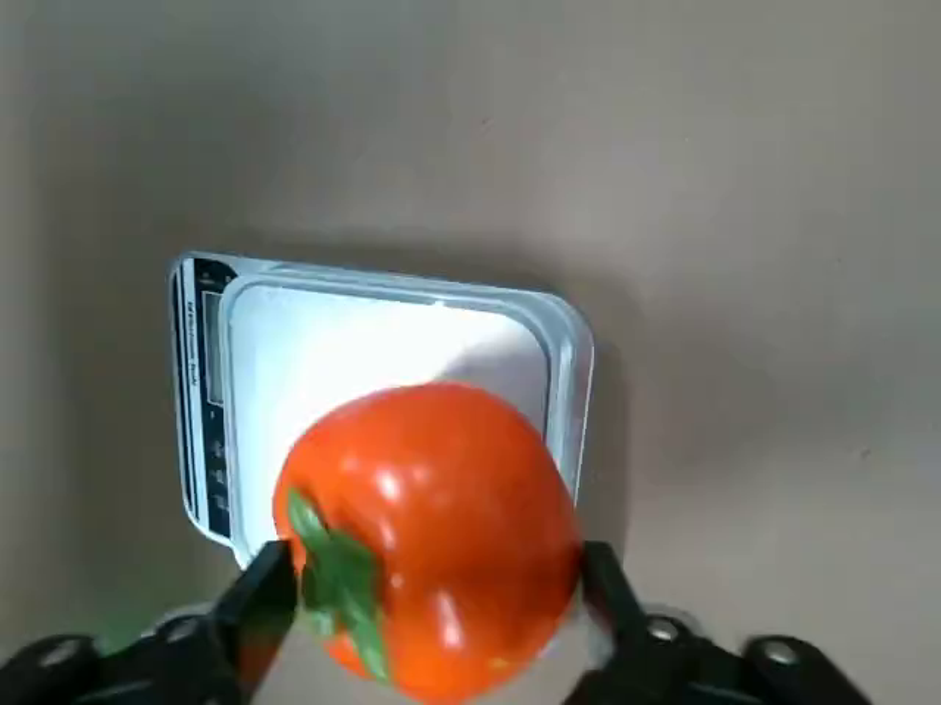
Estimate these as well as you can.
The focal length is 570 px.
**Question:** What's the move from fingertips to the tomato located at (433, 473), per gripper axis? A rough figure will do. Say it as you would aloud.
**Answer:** Left by zero millimetres, then up by thirty-two millimetres, then back by twenty-six millimetres.

